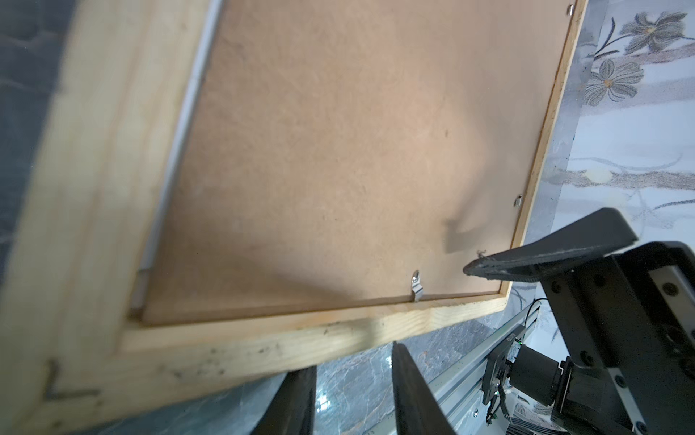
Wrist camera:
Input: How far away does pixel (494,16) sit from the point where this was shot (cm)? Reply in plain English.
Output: Pixel (494,16) sits 14.3 centimetres from the camera.
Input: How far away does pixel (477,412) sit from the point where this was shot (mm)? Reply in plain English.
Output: In this image, the depth of pixel (477,412) is roughly 348 millimetres.
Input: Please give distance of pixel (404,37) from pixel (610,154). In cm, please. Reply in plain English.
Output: Pixel (610,154) lies at a distance from pixel (404,37) of about 74.4 centimetres.
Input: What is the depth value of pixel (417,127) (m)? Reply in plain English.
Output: Pixel (417,127) is at a depth of 0.112 metres.
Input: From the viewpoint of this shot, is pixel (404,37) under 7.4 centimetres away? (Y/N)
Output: N
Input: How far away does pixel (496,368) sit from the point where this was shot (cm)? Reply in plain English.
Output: From the lens, pixel (496,368) is about 34.1 centimetres away.
